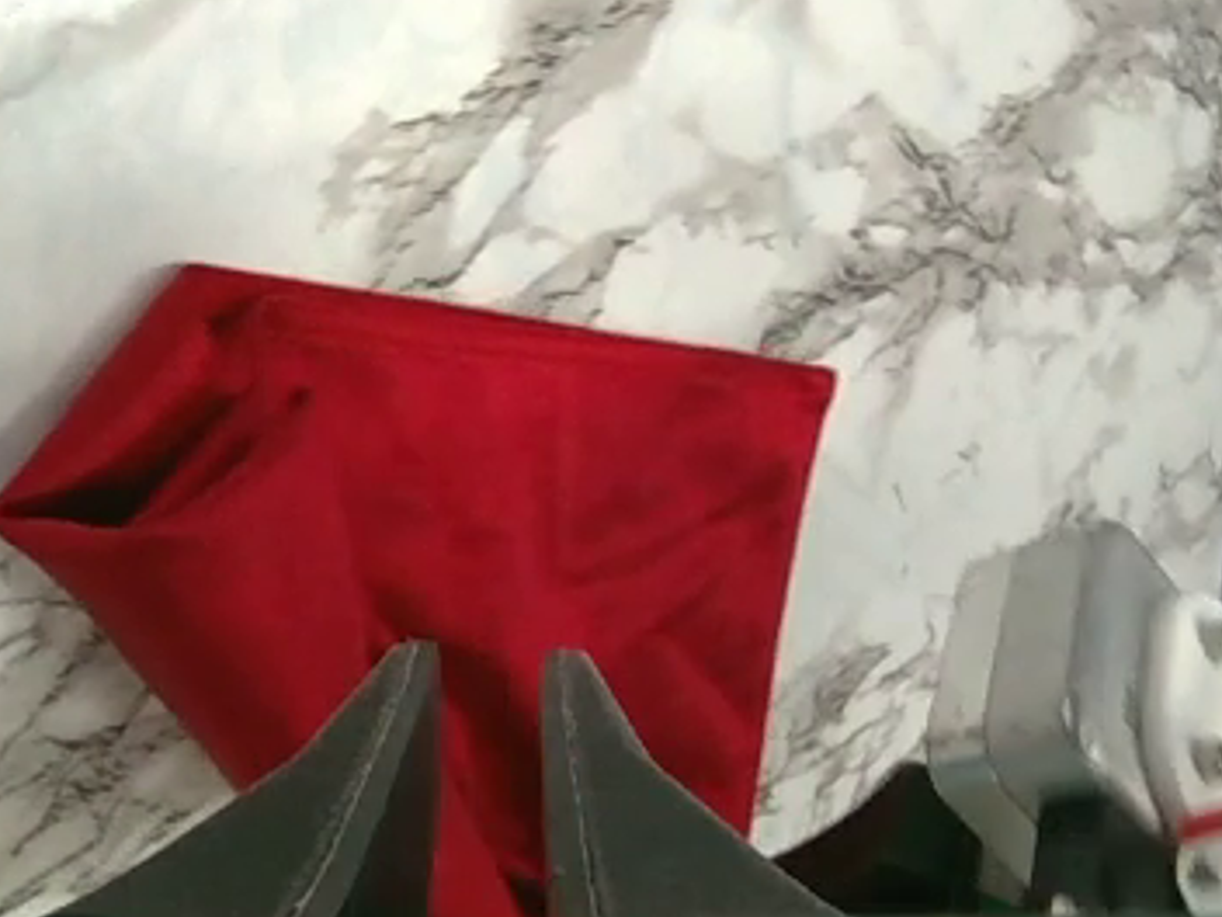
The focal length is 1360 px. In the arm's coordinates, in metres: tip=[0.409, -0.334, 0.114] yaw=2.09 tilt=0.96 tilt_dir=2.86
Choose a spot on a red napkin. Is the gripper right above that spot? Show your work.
Red napkin: at (303, 474)
Going straight down, the gripper lands at: (113, 532)
Offset right in the image ≈ 0.037 m
Offset up in the image ≈ 0.002 m
Image right, in the arm's axes = (cos(yaw), sin(yaw)) = (cos(2.09), sin(2.09)) = (-0.496, 0.868)
Image up, in the arm's axes = (-sin(yaw), cos(yaw)) = (-0.868, -0.496)
Move = offset right × image right + offset up × image up = 0.037 × (-0.496, 0.868) + 0.002 × (-0.868, -0.496) = (-0.020, 0.031) m
Goal = tip + move = (0.409, -0.334) + (-0.020, 0.031) = (0.389, -0.303) m
Length of the move = √((-0.020)² + 0.031²) = 0.037 m
Lined up (within 0.02 m)? 0.037 ≥ 0.02, so no
